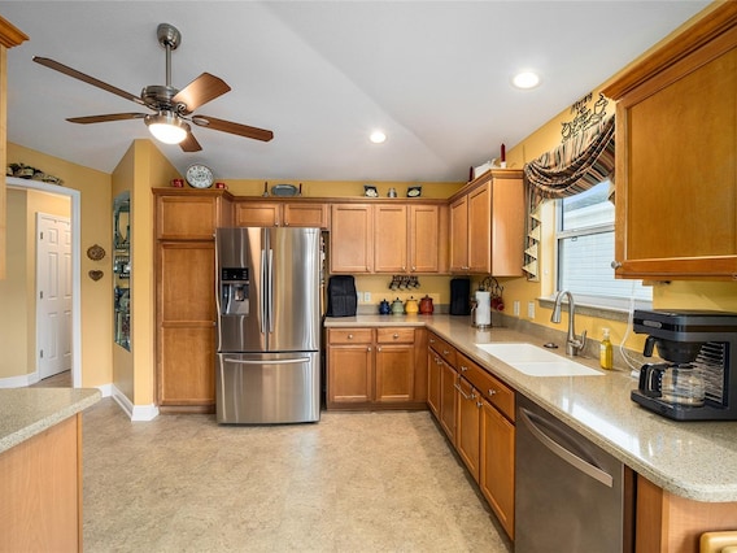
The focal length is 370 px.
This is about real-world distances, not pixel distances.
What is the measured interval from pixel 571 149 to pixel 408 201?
194cm

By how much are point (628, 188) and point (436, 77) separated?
138 cm

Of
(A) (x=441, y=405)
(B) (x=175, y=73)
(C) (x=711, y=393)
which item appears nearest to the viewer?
(C) (x=711, y=393)

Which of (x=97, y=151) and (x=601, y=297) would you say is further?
(x=97, y=151)

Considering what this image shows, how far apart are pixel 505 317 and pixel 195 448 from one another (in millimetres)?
2812

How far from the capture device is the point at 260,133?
7.57ft

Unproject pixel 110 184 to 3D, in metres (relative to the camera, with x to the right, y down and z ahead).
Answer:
(-2.80, -0.99, 3.94)

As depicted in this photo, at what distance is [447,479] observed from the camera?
2.46m

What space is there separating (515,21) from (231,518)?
3.04 metres

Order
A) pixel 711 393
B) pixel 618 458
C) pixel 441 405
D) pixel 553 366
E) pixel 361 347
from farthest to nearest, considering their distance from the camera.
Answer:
pixel 361 347 > pixel 441 405 > pixel 553 366 > pixel 711 393 > pixel 618 458

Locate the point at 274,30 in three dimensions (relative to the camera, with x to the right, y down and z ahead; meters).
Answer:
(-0.55, -1.42, 2.12)

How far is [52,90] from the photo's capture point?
2.68m

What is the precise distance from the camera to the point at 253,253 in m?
3.27

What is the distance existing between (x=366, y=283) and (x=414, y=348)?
3.36 ft

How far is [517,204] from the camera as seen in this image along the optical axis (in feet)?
9.41

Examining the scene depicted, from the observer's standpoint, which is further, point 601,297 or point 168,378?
point 168,378

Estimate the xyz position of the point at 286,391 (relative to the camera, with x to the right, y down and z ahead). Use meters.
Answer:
(-0.75, 1.04, 3.31)

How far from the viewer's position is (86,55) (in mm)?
2356

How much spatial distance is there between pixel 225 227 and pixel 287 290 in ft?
2.72

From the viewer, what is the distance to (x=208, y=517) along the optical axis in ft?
6.82

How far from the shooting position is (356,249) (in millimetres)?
3932

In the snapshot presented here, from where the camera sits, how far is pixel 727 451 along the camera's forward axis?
1039mm

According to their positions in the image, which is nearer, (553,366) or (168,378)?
(553,366)
